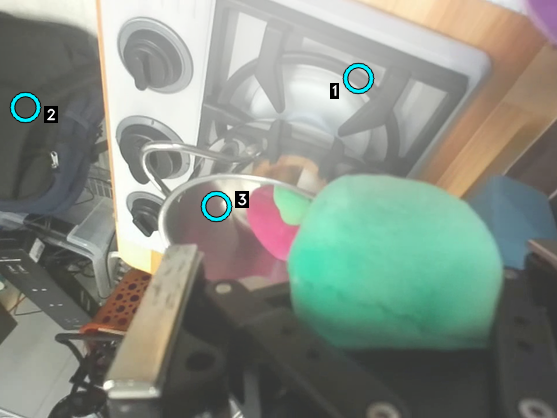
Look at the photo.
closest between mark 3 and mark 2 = Mark 3.
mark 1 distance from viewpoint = 224 millimetres.
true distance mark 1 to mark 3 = 128 millimetres.
